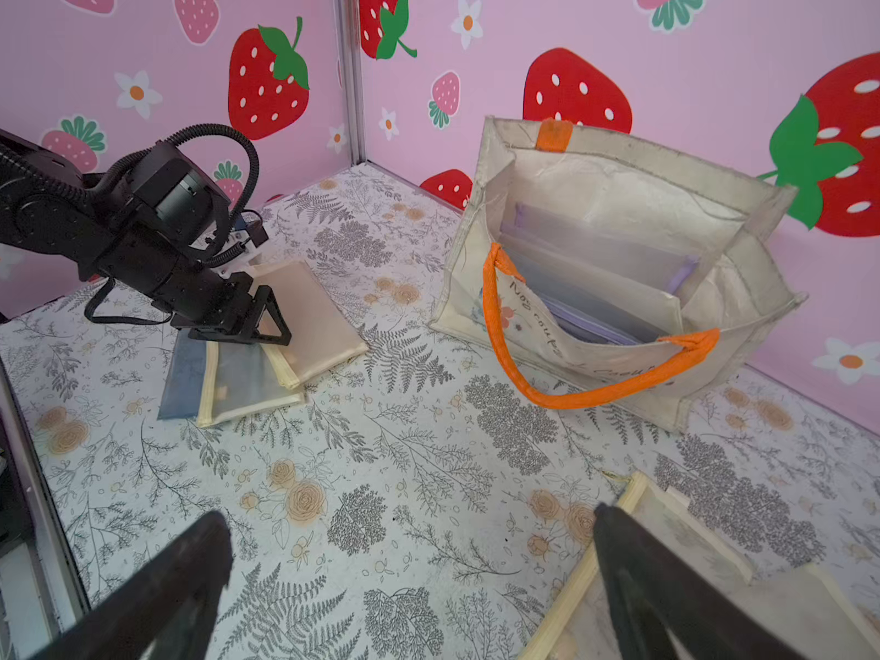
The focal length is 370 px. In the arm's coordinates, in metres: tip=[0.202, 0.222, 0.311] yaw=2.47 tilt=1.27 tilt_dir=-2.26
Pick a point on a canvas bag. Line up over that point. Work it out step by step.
Canvas bag: at (620, 365)
Where the gripper would land: below the picture
Offset right in the picture ≈ 0.185 m
Offset up in the picture ≈ 0.175 m
Picture right, in the arm's axes = (cos(yaw), sin(yaw)) = (cos(2.47), sin(2.47)) = (-0.783, 0.622)
Picture up, in the arm's axes = (-sin(yaw), cos(yaw)) = (-0.622, -0.783)
Move = offset right × picture right + offset up × picture up = 0.185 × (-0.783, 0.622) + 0.175 × (-0.622, -0.783) = (-0.254, -0.022) m
Goal = tip + move = (0.202, 0.222) + (-0.254, -0.022) = (-0.052, 0.200) m
Length of the move = √((-0.254)² + (-0.022)²) = 0.255 m
Lined up before moving (within 0.02 m)? 0.255 ≥ 0.02, so no
